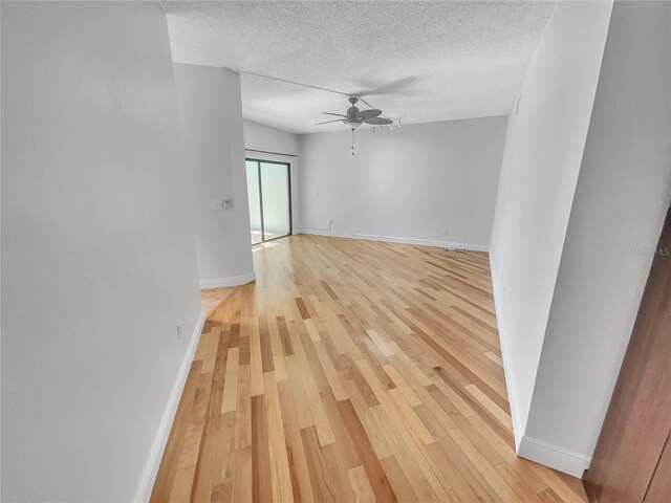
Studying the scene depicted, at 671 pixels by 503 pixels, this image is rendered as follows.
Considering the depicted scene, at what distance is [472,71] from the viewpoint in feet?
10.3

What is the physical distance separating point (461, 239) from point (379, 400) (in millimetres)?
5033

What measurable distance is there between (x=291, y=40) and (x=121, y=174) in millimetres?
2132

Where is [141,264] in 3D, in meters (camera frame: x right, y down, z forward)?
(-0.97, 0.07, 1.35)

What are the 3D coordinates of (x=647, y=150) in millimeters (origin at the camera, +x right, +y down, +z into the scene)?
(1124, -365, 972)

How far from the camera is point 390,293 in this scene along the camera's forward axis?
352 cm

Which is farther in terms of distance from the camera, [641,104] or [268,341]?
[268,341]

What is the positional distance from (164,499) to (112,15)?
220 centimetres

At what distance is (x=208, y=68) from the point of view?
10.3ft

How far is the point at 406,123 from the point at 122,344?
6198mm

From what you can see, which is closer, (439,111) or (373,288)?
(373,288)

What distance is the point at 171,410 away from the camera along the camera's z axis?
1.59 metres

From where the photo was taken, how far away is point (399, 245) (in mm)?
6336

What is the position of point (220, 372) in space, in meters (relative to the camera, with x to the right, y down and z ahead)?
(-0.87, 0.91, 2.04)

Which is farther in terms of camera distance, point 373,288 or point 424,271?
point 424,271

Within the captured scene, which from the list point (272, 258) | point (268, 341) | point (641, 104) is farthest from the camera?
point (272, 258)

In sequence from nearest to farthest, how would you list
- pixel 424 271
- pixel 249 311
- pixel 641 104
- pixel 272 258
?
pixel 641 104
pixel 249 311
pixel 424 271
pixel 272 258

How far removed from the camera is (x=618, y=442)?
42.7 inches

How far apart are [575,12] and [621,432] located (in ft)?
6.69

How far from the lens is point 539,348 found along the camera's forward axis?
4.23 feet

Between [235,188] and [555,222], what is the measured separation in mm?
3328

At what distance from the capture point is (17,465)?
0.61 metres

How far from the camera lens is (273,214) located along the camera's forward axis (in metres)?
7.23
